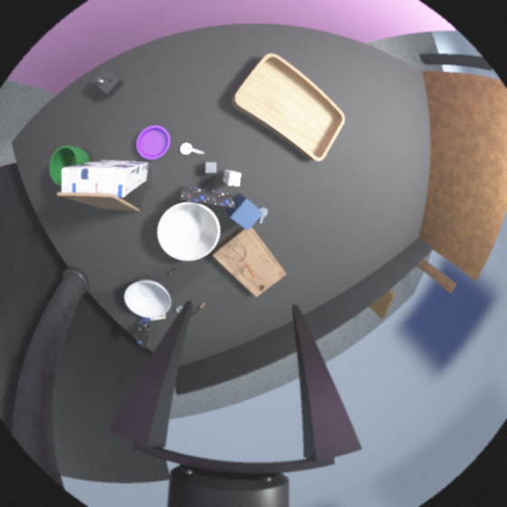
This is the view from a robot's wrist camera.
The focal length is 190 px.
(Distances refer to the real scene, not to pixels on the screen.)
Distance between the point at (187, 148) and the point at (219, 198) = 131 millimetres
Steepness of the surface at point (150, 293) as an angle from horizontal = 2°
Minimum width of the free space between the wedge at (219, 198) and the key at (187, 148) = 69 millimetres
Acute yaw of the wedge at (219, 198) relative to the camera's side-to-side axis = 17°
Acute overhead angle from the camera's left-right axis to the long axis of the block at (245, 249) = 57°
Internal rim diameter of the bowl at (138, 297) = 125 millimetres
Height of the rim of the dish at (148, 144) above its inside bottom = 10 millimetres
